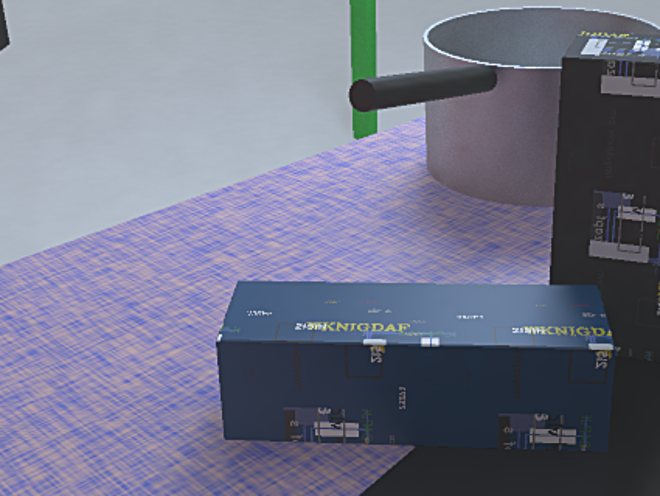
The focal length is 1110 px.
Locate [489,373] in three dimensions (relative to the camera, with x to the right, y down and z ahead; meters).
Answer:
(0.083, 0.065, 0.579)

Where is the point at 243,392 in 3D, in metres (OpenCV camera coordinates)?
(-0.047, 0.078, 0.598)

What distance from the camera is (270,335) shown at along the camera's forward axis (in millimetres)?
589

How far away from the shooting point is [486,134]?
0.882 m

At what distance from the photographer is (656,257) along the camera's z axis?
25.40 inches

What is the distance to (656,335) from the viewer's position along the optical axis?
666 millimetres

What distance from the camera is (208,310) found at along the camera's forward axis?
752 millimetres

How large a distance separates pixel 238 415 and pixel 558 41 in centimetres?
56.9

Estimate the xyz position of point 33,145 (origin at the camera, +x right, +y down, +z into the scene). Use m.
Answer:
(-0.779, -0.269, 2.881)

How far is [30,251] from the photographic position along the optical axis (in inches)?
90.06

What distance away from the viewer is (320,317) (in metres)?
0.604

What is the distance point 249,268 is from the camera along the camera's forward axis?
80.9cm

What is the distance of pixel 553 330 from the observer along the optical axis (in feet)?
1.917
